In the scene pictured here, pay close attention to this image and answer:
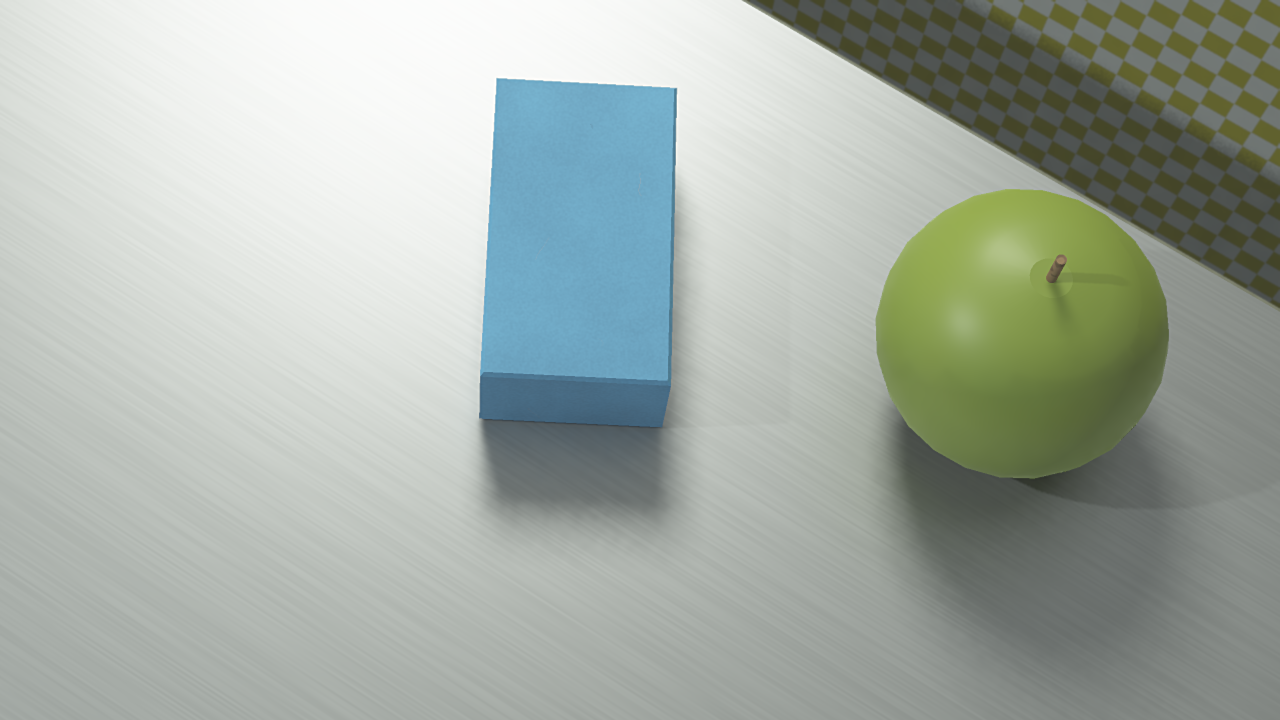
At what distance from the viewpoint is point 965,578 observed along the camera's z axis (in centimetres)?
58.1

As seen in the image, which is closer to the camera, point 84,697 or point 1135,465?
point 84,697

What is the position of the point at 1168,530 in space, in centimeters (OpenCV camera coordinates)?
(13.1, 4.2, 58.9)

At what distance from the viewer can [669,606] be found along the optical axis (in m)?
0.573

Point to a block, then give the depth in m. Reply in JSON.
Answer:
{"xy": [580, 254], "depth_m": 0.574}

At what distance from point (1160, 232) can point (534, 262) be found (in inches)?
24.57

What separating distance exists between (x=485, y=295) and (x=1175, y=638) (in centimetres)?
18.7

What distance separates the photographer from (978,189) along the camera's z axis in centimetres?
62.2

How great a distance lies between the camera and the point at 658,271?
0.574m

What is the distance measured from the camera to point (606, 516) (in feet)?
1.904

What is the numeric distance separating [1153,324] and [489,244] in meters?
0.158

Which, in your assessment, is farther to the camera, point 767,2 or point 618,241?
point 767,2

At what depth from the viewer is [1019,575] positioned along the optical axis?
1.909 feet

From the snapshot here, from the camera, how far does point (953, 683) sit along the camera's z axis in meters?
0.570

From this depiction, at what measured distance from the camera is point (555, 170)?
1.912 feet

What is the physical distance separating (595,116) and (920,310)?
98 millimetres

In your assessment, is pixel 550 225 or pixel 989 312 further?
pixel 550 225

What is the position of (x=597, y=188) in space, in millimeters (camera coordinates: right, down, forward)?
(-10, -42, 582)
